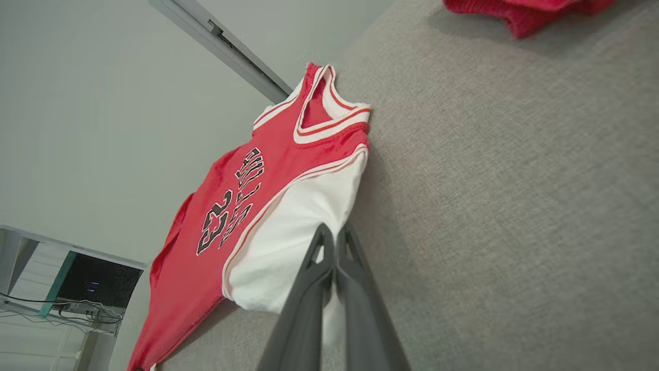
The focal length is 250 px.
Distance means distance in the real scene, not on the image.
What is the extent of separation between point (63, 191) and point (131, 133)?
0.337 metres

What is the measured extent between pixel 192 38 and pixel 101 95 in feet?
0.936

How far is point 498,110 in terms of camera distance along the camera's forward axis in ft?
0.538

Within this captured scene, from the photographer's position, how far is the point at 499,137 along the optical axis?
155 mm

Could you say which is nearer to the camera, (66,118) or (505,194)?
(505,194)

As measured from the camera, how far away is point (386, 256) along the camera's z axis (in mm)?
168

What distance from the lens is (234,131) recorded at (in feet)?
2.445

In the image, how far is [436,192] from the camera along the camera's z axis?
0.166 m

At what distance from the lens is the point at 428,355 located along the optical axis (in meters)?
0.128

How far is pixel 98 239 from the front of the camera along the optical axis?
96.2cm

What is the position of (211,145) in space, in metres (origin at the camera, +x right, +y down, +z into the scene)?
(-0.356, -0.183, 0.765)

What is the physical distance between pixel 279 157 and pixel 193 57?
511 millimetres

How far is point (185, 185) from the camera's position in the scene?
857mm

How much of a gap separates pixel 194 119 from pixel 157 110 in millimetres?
92

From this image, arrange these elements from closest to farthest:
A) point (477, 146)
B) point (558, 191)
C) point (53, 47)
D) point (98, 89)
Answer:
point (558, 191)
point (477, 146)
point (53, 47)
point (98, 89)

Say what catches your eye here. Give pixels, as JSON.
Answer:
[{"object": "garment", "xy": [232, 205]}]

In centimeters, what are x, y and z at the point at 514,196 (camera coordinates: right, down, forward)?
(10.0, -0.5, 13.5)

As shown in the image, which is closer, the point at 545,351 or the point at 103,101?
the point at 545,351
